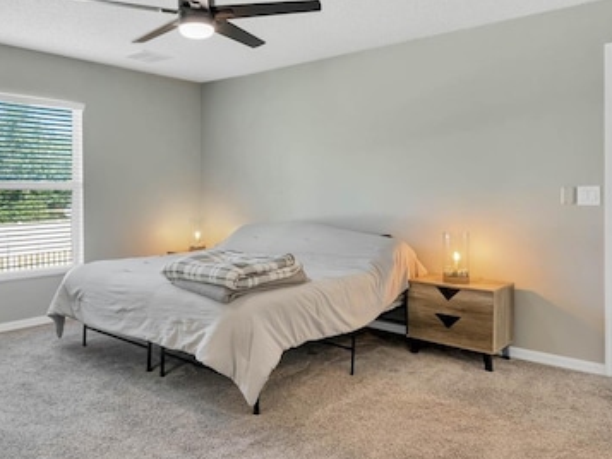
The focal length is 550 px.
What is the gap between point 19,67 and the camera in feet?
14.5

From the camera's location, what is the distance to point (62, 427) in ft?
8.91

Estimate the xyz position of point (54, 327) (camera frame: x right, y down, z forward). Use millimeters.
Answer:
(-2158, 837, 4616)

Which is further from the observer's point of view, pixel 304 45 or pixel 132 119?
pixel 132 119

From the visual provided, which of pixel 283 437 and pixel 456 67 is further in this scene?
pixel 456 67

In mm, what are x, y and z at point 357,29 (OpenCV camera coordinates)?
(384, -1517, 4100)

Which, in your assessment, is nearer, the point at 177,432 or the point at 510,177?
the point at 177,432

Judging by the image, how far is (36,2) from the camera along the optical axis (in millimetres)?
3339

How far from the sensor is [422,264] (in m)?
4.50

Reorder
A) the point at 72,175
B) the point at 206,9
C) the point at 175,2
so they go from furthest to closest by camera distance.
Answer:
the point at 72,175 → the point at 175,2 → the point at 206,9

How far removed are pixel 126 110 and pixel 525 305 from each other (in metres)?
3.94

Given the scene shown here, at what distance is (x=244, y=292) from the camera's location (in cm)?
306

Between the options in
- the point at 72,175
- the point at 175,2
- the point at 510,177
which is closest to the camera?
the point at 175,2

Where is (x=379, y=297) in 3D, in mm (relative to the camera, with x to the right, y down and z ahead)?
(500, 461, 3888)

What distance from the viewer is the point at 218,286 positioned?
304 centimetres

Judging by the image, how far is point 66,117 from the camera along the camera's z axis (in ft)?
15.9

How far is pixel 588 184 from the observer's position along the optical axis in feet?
12.2

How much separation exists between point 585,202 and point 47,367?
12.1 feet

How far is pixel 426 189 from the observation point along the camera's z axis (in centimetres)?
445

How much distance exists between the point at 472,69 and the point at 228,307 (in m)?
2.60

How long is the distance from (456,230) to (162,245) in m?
3.00

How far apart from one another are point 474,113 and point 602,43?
3.03 feet

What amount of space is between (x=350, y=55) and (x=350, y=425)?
318cm
